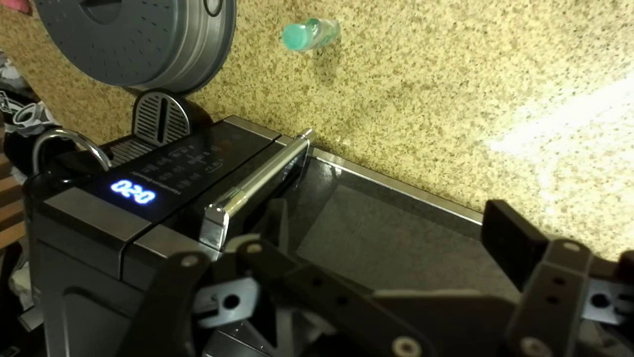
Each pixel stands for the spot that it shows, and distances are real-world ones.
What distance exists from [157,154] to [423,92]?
30.3 cm

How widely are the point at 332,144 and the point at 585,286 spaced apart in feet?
1.348

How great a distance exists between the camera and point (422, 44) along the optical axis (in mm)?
413

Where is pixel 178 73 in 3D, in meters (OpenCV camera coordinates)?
(-0.180, -0.136, 0.465)

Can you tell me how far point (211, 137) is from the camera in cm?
42.3

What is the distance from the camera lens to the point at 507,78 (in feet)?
1.312

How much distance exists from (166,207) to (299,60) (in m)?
0.261

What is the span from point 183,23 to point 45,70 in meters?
0.350

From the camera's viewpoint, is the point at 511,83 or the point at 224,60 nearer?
the point at 511,83

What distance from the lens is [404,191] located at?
1.455 feet

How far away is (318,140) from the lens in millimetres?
496

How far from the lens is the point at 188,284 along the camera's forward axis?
3.81 inches

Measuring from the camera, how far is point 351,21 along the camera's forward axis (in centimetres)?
42.6

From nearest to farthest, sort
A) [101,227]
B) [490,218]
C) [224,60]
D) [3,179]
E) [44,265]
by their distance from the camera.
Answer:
1. [490,218]
2. [101,227]
3. [44,265]
4. [224,60]
5. [3,179]

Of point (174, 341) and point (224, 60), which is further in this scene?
point (224, 60)

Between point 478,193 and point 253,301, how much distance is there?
407 millimetres

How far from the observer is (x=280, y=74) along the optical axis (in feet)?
1.566

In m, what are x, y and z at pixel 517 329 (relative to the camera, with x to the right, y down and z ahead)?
(0.041, 0.031, 0.075)

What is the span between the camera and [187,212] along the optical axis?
0.972 ft

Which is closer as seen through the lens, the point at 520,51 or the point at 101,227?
the point at 101,227

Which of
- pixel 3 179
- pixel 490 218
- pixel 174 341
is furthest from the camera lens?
pixel 3 179

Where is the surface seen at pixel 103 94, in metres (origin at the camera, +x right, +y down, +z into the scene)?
(-0.346, -0.136, 0.582)
